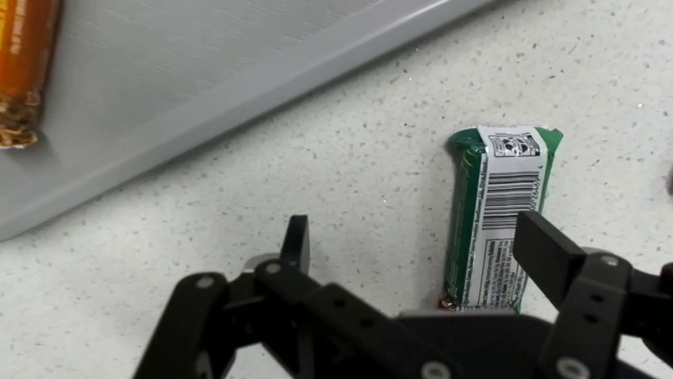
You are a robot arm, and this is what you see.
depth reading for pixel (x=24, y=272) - 231 millimeters
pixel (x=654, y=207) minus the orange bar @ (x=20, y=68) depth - 57 millimeters
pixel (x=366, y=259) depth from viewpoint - 231 millimeters
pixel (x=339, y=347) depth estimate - 83 millimeters
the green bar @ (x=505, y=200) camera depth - 193 millimeters
